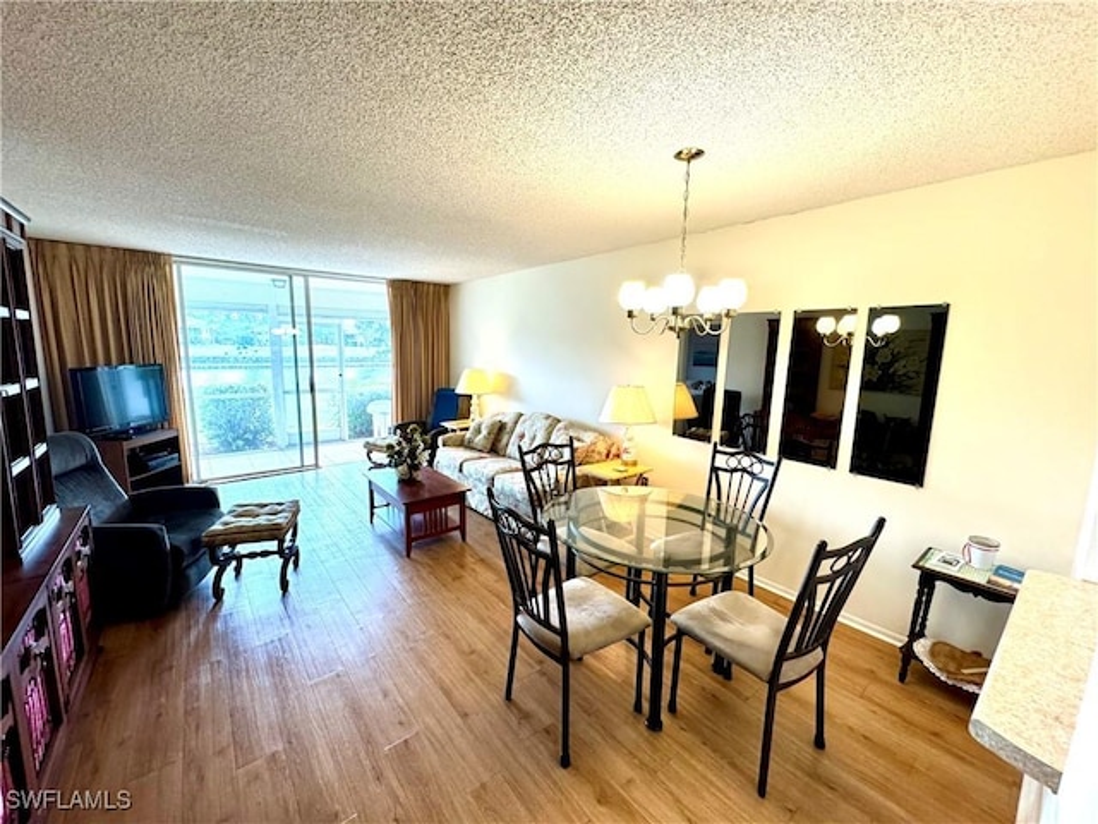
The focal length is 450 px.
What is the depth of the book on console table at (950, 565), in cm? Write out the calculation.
Edge pixels: (923, 555), (990, 575)
Real span ≈ 33.8 cm
Span in the image = sqrt((990 - 923)^2 + (575 - 555)^2) = 70 px
Distance from the camera = focal length * real span / span in the image = 450 * 33.8 / 70 = 217.3 cm
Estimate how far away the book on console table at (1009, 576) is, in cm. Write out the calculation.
Edge pixels: (991, 571), (1023, 582)
Real span ≈ 15.2 cm
Span in the image = sqrt((1023 - 991)^2 + (582 - 571)^2) = 34 px
Distance from the camera = focal length * real span / span in the image = 450 * 15.2 / 34 = 201.2 cm
